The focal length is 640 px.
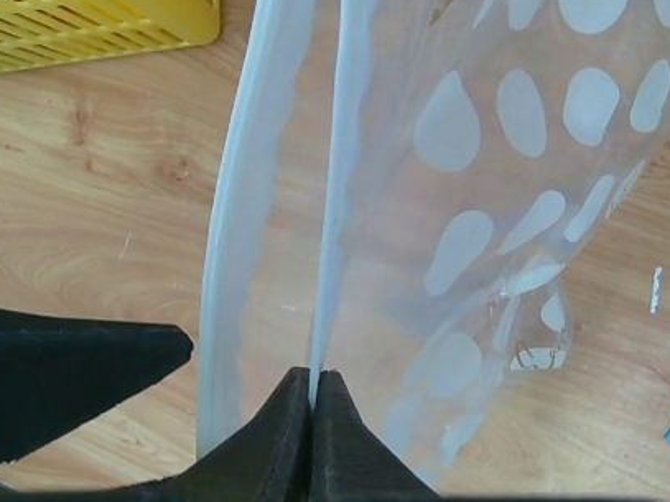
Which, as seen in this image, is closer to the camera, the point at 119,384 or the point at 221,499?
the point at 221,499

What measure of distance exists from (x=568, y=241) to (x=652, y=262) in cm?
5.3

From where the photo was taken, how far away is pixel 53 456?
0.473 meters

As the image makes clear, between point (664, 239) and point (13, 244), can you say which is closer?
point (664, 239)

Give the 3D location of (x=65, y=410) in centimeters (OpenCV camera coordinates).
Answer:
(-7.8, 4.6, 18.3)

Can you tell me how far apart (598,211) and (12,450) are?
0.300 m

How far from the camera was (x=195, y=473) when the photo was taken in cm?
8.5

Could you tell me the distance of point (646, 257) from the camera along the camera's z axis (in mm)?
357

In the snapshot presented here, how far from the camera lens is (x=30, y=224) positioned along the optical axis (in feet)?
1.599

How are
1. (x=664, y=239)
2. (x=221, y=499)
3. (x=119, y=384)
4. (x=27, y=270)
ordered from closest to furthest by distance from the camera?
(x=221, y=499) → (x=119, y=384) → (x=664, y=239) → (x=27, y=270)

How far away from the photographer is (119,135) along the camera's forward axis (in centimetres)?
46.6

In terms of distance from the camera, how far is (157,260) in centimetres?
45.2

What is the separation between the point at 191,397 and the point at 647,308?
296 mm

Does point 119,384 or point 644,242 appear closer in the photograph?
point 119,384

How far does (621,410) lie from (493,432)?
2.90 inches

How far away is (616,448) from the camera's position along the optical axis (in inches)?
13.98

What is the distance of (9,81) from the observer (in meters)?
0.498

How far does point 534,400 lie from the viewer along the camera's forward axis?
37.0 cm

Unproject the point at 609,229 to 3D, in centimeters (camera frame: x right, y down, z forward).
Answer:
(15.6, -1.2, 36.3)

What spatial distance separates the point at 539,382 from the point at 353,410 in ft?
0.933

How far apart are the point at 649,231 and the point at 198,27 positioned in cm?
29.5

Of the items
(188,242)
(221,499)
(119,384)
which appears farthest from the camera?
(188,242)

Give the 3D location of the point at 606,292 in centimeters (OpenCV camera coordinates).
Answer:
(15.5, 2.4, 36.2)
